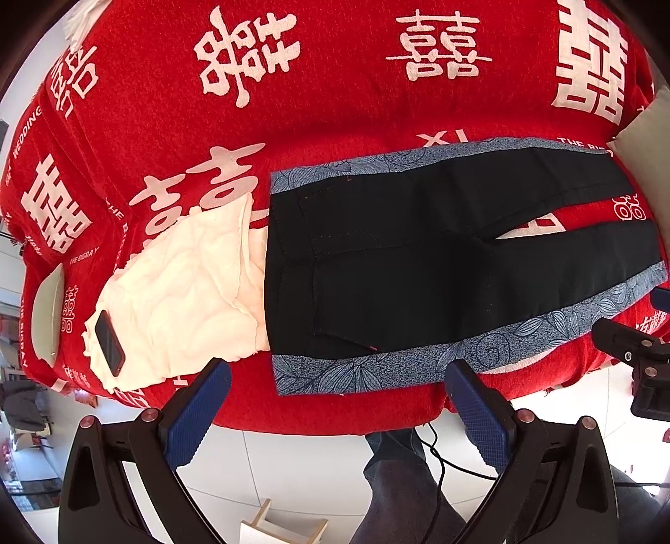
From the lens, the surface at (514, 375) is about 22.5 cm away.
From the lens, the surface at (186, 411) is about 6.9 cm away.
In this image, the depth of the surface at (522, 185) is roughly 24.5 cm.
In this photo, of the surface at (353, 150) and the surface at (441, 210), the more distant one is the surface at (353, 150).
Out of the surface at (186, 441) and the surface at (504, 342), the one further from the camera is the surface at (504, 342).
